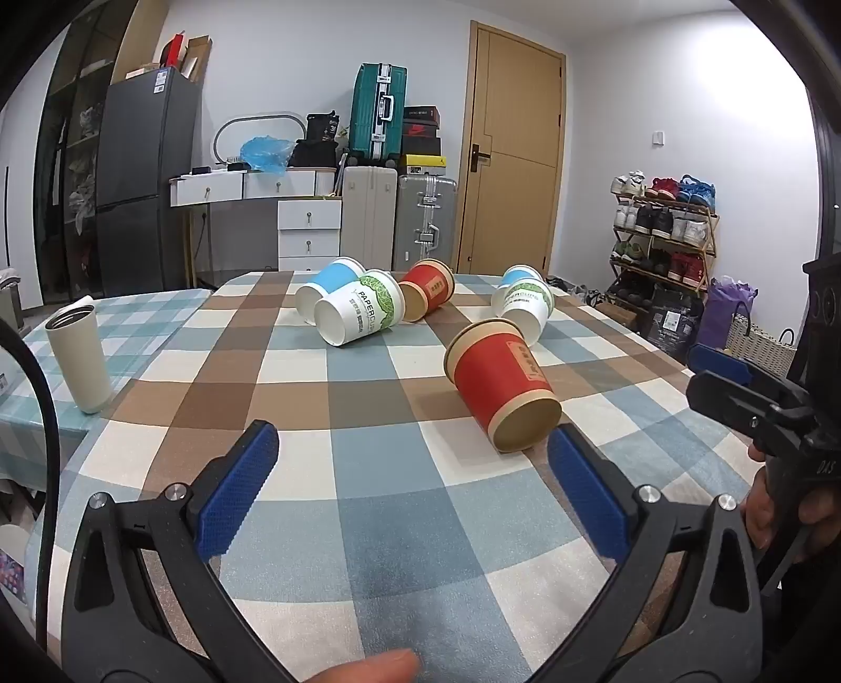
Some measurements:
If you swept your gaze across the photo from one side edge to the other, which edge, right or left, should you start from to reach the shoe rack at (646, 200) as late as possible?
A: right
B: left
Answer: B
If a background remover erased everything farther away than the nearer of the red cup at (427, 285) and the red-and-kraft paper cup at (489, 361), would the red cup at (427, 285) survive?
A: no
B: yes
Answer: A
